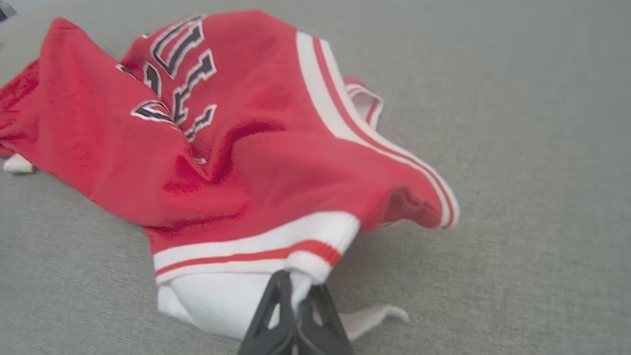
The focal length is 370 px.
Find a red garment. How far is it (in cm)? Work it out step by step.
Position in the image: (228, 151)
Opposite edges: (151, 247), (306, 34)
Size in pixels = √((306 - 151)² + (247 - 34)²) = 263 px
Physical size ≈ 13.0 cm
Depth = focal length · physical size / size in pixels = 370 · 13.0 / 263 = 18.3 cm
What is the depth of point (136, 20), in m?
0.41
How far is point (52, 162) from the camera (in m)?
0.28
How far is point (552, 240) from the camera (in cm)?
17.4
